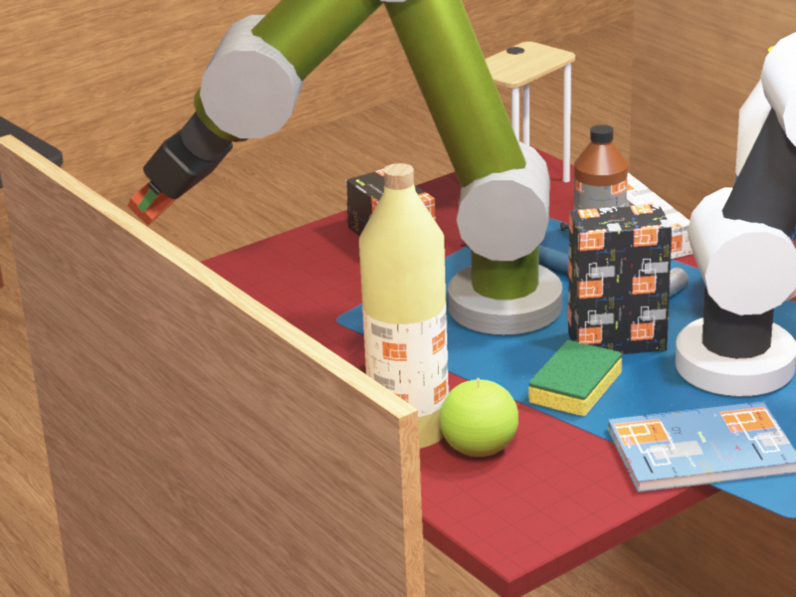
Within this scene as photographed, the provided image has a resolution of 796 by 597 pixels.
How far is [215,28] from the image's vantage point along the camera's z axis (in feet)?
14.610

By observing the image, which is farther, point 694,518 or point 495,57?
point 694,518

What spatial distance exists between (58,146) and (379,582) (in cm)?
289.7

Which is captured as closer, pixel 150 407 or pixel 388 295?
pixel 388 295

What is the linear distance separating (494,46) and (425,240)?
11.460 ft

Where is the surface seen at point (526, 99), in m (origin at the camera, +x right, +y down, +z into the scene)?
(0.183, -0.283, 2.412)

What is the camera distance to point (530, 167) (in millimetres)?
2002

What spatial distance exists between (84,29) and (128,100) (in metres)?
0.241

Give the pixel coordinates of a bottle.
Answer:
(406, 300)

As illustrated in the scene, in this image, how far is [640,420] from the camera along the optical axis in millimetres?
1842

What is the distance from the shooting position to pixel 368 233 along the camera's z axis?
1745 mm

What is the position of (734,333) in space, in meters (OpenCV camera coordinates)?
(0.375, 0.039, 1.892)

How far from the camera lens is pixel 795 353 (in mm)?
1919

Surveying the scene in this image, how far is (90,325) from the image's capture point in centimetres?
195.4

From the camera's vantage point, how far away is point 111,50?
4.271 metres

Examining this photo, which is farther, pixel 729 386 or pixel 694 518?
pixel 694 518

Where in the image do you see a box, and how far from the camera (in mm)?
[620,278], 1942 mm

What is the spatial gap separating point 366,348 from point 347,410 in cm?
30.3

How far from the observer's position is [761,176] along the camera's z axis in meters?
1.812
